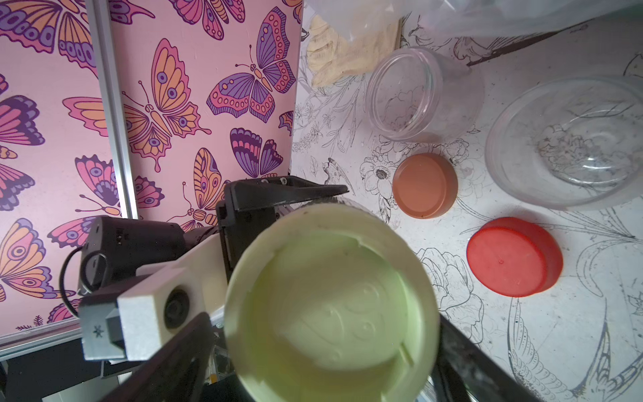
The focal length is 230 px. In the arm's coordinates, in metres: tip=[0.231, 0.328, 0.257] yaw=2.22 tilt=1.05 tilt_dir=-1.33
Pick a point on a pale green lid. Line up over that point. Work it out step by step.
Pale green lid: at (333, 316)
Where the gripper would land: (317, 326)
Gap right in the image ≈ 0.010 m
Gap up in the image ≈ 0.010 m
Image right, in the arm's axes = (cos(yaw), sin(yaw)) = (cos(2.22), sin(2.22)) = (-0.605, 0.797)
Image up, in the arm's axes = (-sin(yaw), cos(yaw)) = (-0.797, -0.605)
Move = gap right × image right + gap up × image up = 0.010 × (-0.605, 0.797) + 0.010 × (-0.797, -0.605) = (-0.014, 0.002) m
Target = tip + move = (0.231, 0.328) + (-0.014, 0.002) = (0.217, 0.330) m
Length of the move = √((-0.014)² + 0.002²) = 0.014 m
Lined up before the move (within 0.02 m)? 0.014 < 0.02, so yes
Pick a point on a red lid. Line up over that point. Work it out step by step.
Red lid: at (514, 256)
Where the gripper would land: (317, 326)
Gap right in the image ≈ -0.001 m
Gap up in the image ≈ -0.013 m, after correcting for the viewing angle (in raw pixels, the point is above the landing spot)
Image right, in the arm's axes = (cos(yaw), sin(yaw)) = (cos(2.22), sin(2.22)) = (-0.605, 0.797)
Image up, in the arm's axes = (-sin(yaw), cos(yaw)) = (-0.797, -0.605)
Move = gap right × image right + gap up × image up = -0.001 × (-0.605, 0.797) + (-0.013) × (-0.797, -0.605) = (0.011, 0.007) m
Target = tip + move = (0.231, 0.328) + (0.011, 0.007) = (0.242, 0.335) m
Length of the move = √(0.011² + 0.007²) = 0.013 m
Lined up before the move (within 0.02 m)? 0.013 < 0.02, so yes
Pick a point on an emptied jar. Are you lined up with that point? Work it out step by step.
Emptied jar: at (425, 92)
Where the gripper would land: (317, 326)
Gap right in the image ≈ -0.050 m, after correcting for the viewing angle (in raw pixels, the point is right of the landing spot)
Gap up in the image ≈ 0.124 m
Image right, in the arm's axes = (cos(yaw), sin(yaw)) = (cos(2.22), sin(2.22)) = (-0.605, 0.797)
Image up, in the arm's axes = (-sin(yaw), cos(yaw)) = (-0.797, -0.605)
Move = gap right × image right + gap up × image up = -0.050 × (-0.605, 0.797) + 0.124 × (-0.797, -0.605) = (-0.069, -0.115) m
Target = tip + move = (0.231, 0.328) + (-0.069, -0.115) = (0.162, 0.213) m
Length of the move = √((-0.069)² + (-0.115)²) = 0.134 m
Lined up (within 0.02 m)? 0.134 ≥ 0.02, so no
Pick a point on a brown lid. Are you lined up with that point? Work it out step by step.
Brown lid: at (425, 179)
Where the gripper would land: (317, 326)
Gap right in the image ≈ -0.101 m, after correcting for the viewing angle (in raw pixels, the point is right of the landing spot)
Gap up in the image ≈ 0.050 m
Image right, in the arm's axes = (cos(yaw), sin(yaw)) = (cos(2.22), sin(2.22)) = (-0.605, 0.797)
Image up, in the arm's axes = (-sin(yaw), cos(yaw)) = (-0.797, -0.605)
Move = gap right × image right + gap up × image up = -0.101 × (-0.605, 0.797) + 0.050 × (-0.797, -0.605) = (0.021, -0.111) m
Target = tip + move = (0.231, 0.328) + (0.021, -0.111) = (0.252, 0.217) m
Length of the move = √(0.021² + (-0.111)²) = 0.113 m
Lined up (within 0.02 m)? 0.113 ≥ 0.02, so no
